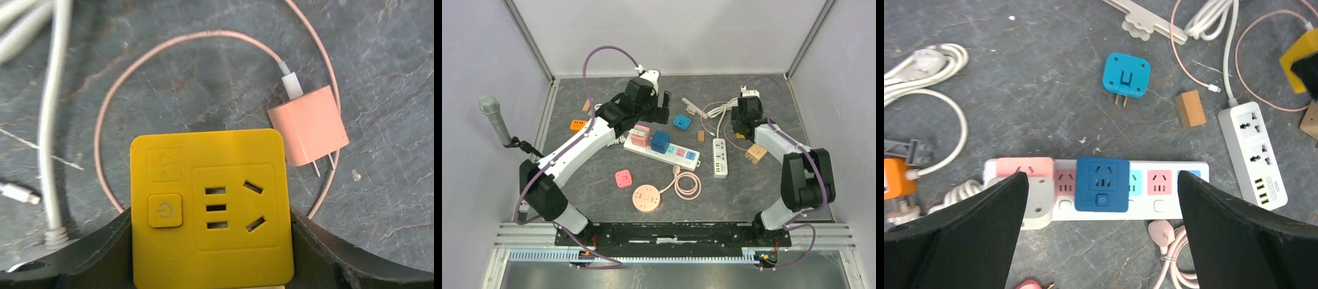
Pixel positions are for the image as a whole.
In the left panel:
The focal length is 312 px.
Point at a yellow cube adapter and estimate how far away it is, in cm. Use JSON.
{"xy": [213, 172], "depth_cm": 11.6}
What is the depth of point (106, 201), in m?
0.210
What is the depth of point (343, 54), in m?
0.228
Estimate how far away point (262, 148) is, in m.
0.117
